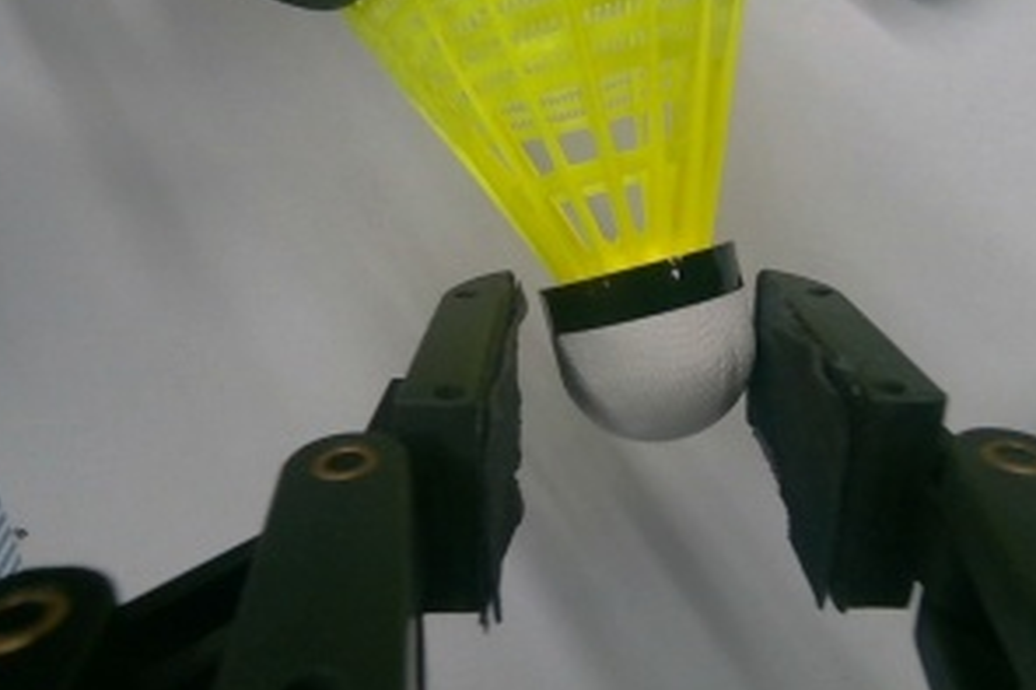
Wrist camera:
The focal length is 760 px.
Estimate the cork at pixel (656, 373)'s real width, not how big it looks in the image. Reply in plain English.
The estimated width of the cork at pixel (656, 373) is 20 millimeters.
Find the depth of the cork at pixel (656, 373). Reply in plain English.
In this image, the depth of the cork at pixel (656, 373) is roughly 78 millimeters.
